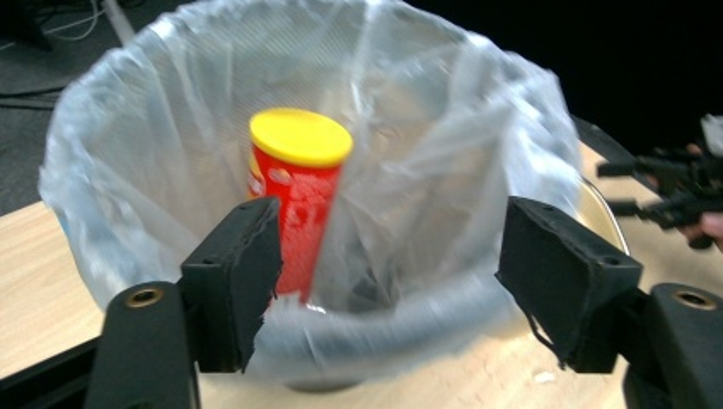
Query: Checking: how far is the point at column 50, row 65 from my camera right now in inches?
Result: 58.3
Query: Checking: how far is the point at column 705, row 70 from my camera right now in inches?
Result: 24.9
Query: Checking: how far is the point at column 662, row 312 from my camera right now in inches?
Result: 2.4
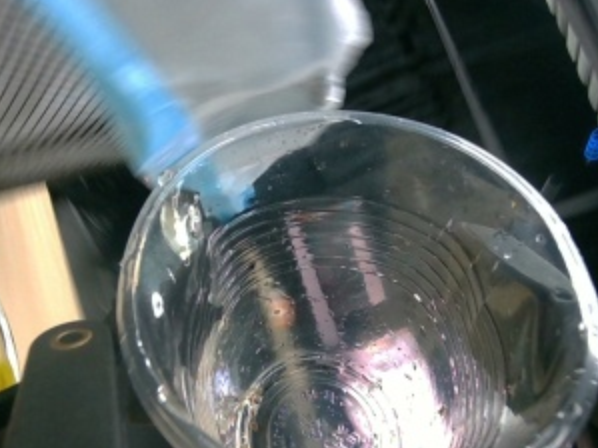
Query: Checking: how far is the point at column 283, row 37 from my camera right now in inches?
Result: 5.4
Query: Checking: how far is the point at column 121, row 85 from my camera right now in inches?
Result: 4.8
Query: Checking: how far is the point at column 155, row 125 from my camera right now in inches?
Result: 5.3
